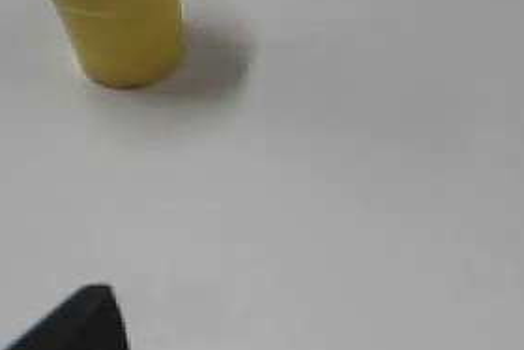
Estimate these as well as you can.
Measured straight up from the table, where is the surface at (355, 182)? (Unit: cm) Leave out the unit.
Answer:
0.0
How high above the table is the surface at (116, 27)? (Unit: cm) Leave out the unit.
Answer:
4.3
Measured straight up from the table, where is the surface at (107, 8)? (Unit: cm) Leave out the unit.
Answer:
5.5
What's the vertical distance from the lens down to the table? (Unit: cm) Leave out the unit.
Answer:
31.5
